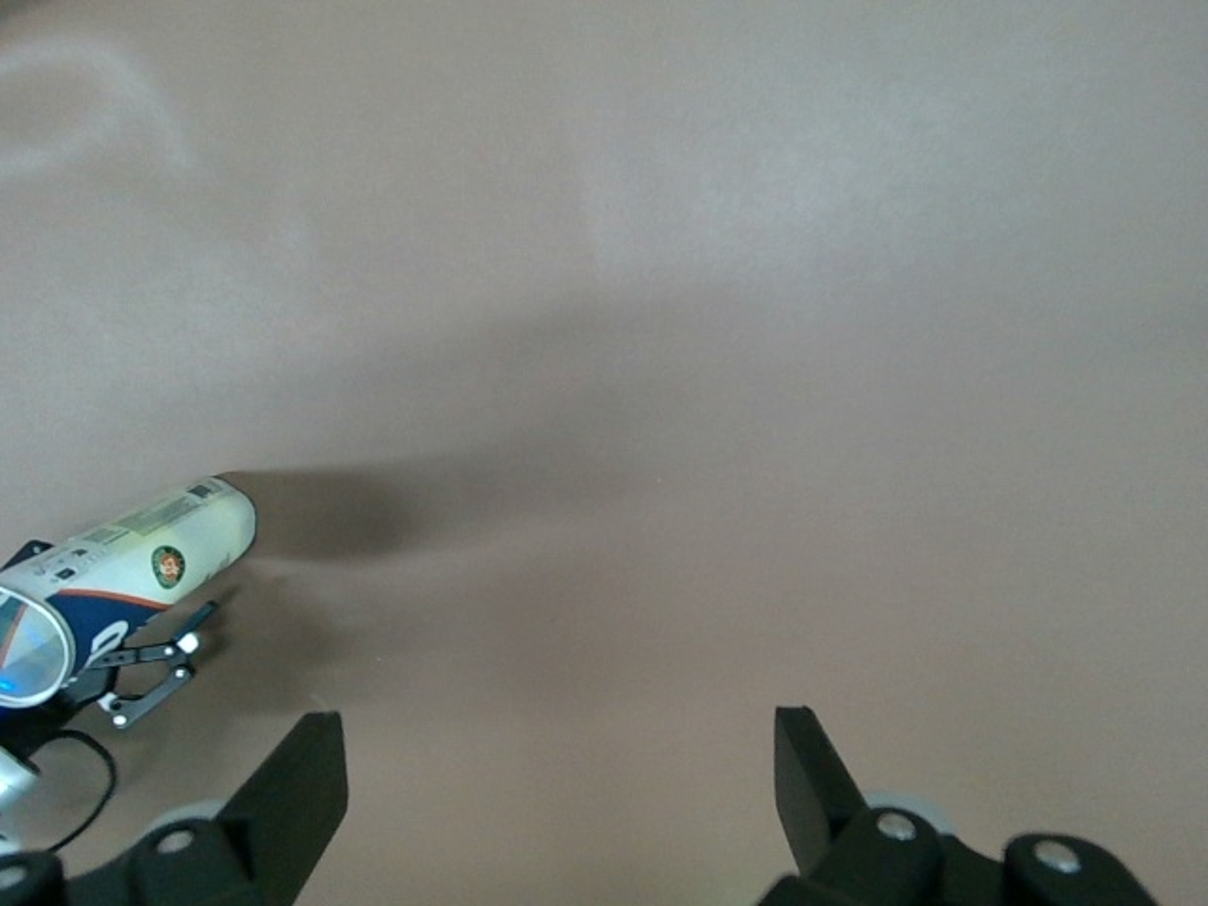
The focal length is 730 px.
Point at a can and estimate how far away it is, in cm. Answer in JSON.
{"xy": [85, 593], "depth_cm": 41.4}
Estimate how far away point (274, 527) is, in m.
0.602
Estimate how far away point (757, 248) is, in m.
0.512
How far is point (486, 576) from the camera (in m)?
0.599
